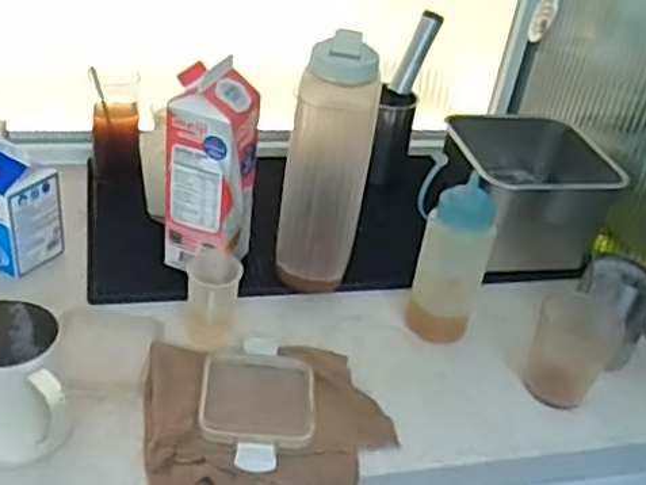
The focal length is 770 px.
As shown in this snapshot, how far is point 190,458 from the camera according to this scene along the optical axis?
24.98 inches

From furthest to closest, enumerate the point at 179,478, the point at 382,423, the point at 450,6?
the point at 450,6
the point at 382,423
the point at 179,478

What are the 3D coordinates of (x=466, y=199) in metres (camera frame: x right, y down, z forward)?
(0.137, -0.041, 0.743)

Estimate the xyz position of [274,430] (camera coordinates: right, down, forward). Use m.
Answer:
(-0.043, 0.163, 0.673)

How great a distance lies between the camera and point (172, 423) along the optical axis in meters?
0.67

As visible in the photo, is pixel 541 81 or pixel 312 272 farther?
pixel 541 81

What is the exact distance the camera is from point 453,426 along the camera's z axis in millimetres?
723

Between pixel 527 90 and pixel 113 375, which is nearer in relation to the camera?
pixel 113 375

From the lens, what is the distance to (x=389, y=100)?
1.02 metres

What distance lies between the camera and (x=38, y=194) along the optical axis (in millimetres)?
789

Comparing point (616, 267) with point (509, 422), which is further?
point (616, 267)

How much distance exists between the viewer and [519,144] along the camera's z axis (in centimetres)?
100.2

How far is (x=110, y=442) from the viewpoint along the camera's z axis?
2.167ft

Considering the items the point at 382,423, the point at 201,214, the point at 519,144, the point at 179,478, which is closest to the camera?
the point at 179,478

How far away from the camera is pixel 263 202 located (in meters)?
0.85

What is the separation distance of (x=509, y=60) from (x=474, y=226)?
1.420ft

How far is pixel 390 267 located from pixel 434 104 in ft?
1.05

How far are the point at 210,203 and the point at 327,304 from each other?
0.17 meters

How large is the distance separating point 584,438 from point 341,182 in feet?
1.07

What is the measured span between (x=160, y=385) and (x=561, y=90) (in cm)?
63.5

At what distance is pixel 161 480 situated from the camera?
0.63 metres

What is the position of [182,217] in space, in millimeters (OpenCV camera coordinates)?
(-146, -26, 800)

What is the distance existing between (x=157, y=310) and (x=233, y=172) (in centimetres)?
16.0
